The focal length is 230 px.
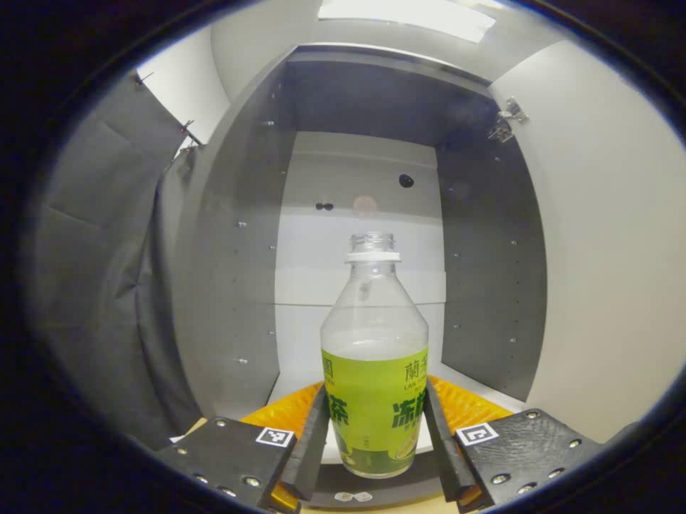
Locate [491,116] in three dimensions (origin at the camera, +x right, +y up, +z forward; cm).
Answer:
(24.7, 28.2, 25.9)

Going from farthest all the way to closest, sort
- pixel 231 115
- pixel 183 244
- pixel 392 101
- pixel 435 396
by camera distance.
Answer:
pixel 392 101 → pixel 231 115 → pixel 183 244 → pixel 435 396

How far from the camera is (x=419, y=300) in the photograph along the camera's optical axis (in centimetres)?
43.5

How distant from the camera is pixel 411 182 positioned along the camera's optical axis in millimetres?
495

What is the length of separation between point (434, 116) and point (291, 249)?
43.7cm

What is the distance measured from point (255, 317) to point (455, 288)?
1.195 feet

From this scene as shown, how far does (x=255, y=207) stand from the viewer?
28.3cm

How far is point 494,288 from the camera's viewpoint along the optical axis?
0.292m

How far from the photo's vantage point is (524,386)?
0.182 m

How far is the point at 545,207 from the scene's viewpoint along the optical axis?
0.187 metres

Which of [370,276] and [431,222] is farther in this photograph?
[431,222]

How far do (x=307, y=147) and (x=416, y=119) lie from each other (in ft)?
0.865

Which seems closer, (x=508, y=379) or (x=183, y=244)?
(x=183, y=244)

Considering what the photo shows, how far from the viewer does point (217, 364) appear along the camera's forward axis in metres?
0.159

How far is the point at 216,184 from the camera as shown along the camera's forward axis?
0.166m

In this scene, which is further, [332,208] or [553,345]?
[332,208]

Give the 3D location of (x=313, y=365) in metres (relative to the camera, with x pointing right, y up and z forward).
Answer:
(-0.063, -0.236, 0.391)

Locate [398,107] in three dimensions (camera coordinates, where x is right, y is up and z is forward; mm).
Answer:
(101, 349, 362)

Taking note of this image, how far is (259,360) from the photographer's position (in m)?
0.280

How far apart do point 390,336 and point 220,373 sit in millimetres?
168

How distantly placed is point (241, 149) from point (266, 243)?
0.608 feet

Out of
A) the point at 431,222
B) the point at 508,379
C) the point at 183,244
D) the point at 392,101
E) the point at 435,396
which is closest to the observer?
the point at 435,396

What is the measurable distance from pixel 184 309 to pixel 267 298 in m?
0.231
